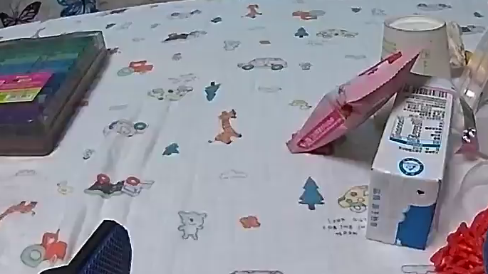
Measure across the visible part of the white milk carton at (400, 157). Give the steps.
True span ≈ 4.0 cm
Endpoints: (376, 153), (444, 166)
Span in pixels = √((444 − 376)² + (166 − 153)²) = 69 px
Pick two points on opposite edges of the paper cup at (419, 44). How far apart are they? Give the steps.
True span ≈ 5.5 cm
Endpoints: (382, 41), (448, 48)
Span in pixels = √((448 − 382)² + (48 − 41)²) = 66 px
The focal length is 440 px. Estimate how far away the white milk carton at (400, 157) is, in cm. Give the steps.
Depth = focal length × true span ÷ span in pixels = 440 × 4.0 ÷ 69 = 25.5 cm
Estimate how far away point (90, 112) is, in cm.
42.5
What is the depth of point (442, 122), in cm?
27.2
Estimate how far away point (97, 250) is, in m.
0.092
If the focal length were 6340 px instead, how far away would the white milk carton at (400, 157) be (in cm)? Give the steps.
Depth = focal length × true span ÷ span in pixels = 6340 × 4.0 ÷ 69 = 367.5 cm
